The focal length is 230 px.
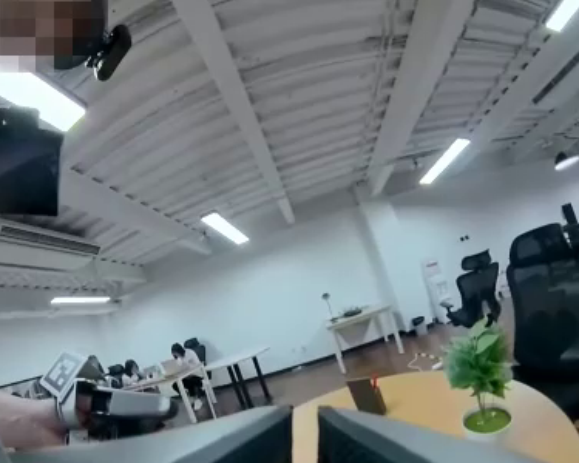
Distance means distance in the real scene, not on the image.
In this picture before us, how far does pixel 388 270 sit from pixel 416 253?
0.790 metres

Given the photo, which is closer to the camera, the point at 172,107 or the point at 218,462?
the point at 218,462

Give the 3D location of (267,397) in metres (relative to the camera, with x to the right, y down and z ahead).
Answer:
(-0.356, 2.395, 2.826)

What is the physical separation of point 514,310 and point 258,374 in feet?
10.626

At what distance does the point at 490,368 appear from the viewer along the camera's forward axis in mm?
261

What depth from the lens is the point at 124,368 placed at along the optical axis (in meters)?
3.212

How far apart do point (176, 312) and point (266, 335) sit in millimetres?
1969

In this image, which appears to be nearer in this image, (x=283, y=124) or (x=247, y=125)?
(x=247, y=125)

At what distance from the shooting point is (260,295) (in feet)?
13.977

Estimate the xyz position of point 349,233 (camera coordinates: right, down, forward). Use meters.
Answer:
(1.141, 0.023, 4.372)

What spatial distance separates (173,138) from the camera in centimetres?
217.6

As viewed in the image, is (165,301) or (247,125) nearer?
(247,125)

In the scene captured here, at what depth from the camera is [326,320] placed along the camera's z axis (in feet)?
13.077

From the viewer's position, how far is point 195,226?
3998 millimetres

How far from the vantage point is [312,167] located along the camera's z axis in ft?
11.660

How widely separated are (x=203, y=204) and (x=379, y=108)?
271.1 cm

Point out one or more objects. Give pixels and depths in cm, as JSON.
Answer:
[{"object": "card stand", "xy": [368, 395], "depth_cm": 58.0}]

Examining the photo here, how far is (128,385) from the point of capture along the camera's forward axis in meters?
2.894
